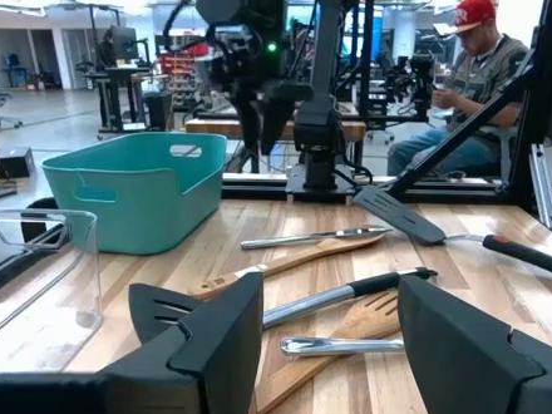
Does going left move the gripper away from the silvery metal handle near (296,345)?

no

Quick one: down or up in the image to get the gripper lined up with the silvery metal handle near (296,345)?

down

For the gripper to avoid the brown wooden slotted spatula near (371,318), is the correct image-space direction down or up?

up

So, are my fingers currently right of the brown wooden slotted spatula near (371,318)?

no

